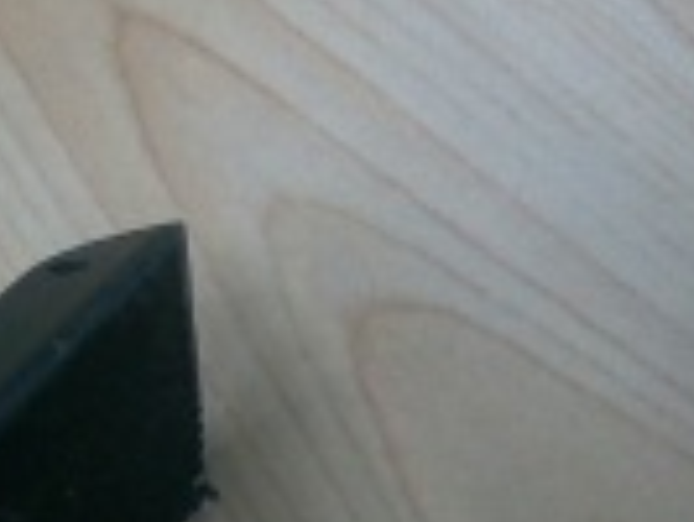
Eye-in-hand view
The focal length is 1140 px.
I want to know how far pixel x=294, y=514 is from the camera.
0.104 metres

How far off is pixel x=294, y=514 from pixel x=357, y=341?
0.017 metres

What distance separates pixel x=185, y=467 from pixel x=216, y=190?
0.031 metres

